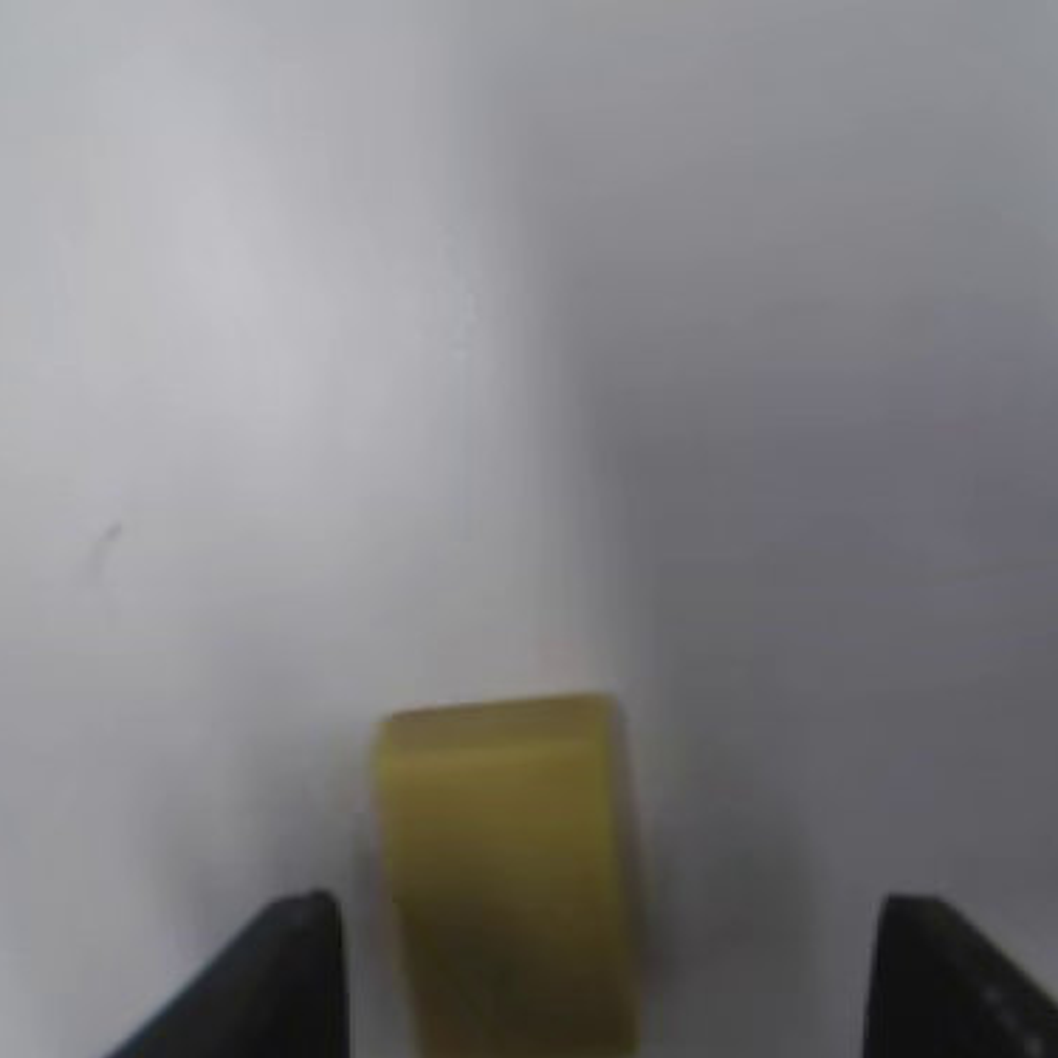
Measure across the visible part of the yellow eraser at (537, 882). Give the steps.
Physical span ≈ 2.1 cm
Edges: (394, 896), (624, 874)
Apparent span = √((624 − 394)² + (896 − 874)²) = 231 px
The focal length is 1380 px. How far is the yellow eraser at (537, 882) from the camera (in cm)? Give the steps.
Distance = focal length × physical span / apparent span = 1380 × 2.1 / 231 = 12.5 cm
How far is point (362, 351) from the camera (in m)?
0.13
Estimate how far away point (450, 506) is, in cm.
13.0
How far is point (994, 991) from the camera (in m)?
0.10
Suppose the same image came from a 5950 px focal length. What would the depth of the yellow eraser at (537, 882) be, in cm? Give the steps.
Distance = focal length × physical span / apparent span = 5950 × 2.1 / 231 = 54.1 cm
